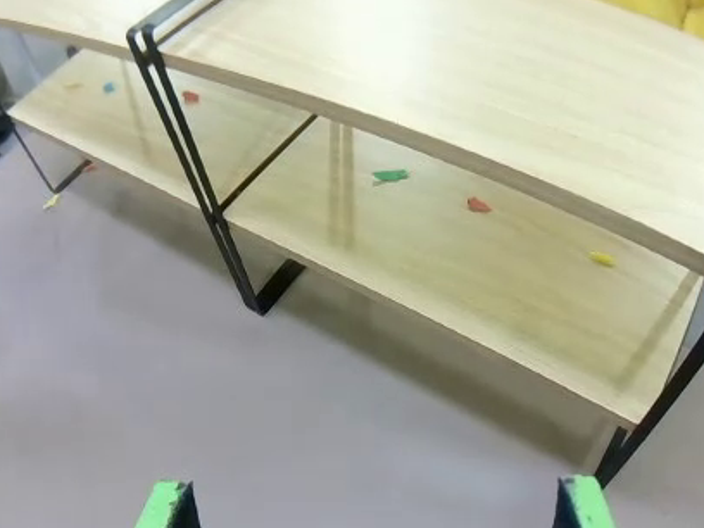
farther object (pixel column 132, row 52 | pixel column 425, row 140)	Pixel column 132, row 52
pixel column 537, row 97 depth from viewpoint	0.313 metres
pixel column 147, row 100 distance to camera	0.639 metres
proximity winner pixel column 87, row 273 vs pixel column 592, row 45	Pixel column 592, row 45
